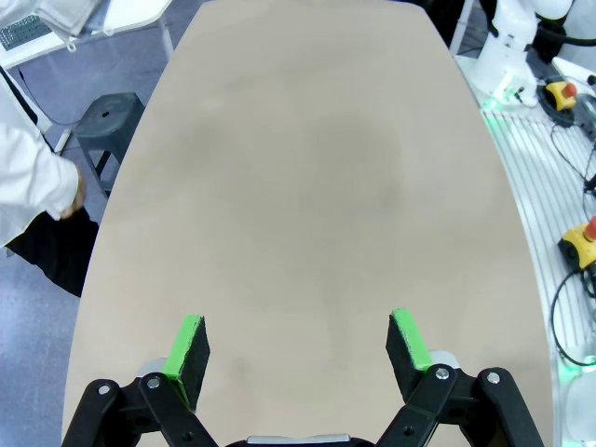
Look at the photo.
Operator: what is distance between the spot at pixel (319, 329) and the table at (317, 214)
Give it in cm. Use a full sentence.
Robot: The straight-line distance between the spot at pixel (319, 329) and the table at (317, 214) is 14 centimeters.
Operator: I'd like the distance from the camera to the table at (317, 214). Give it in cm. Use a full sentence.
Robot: The distance from the camera to the table at (317, 214) is 42 centimeters.
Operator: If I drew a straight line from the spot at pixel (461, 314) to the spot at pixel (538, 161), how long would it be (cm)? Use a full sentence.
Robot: As the crow flies, the spot at pixel (461, 314) to the spot at pixel (538, 161) is 56 centimeters.
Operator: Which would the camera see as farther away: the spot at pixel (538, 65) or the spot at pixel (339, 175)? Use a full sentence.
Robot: Seen from the camera, of the spot at pixel (538, 65) and the spot at pixel (339, 175) the further one is the spot at pixel (538, 65).
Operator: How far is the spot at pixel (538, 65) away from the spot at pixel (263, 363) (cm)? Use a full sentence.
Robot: From the spot at pixel (538, 65) to the spot at pixel (263, 363) it is 121 centimeters.
